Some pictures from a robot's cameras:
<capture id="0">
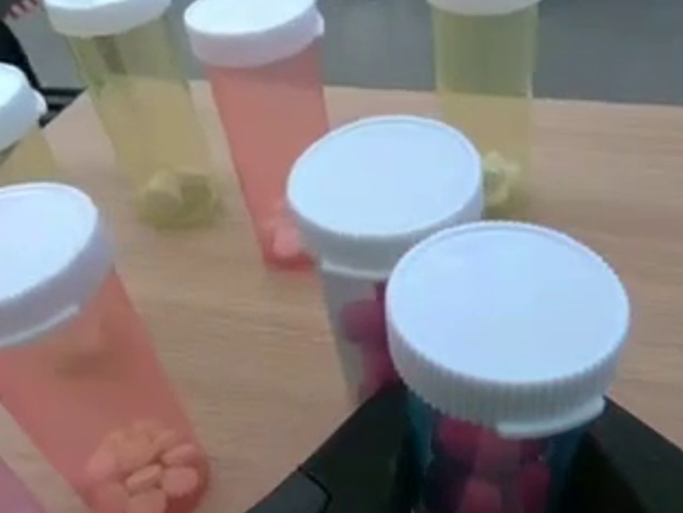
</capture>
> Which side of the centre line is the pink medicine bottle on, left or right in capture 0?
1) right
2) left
2
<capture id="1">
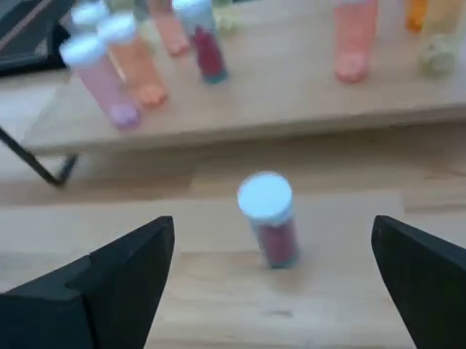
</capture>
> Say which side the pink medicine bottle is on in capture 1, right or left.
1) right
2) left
2
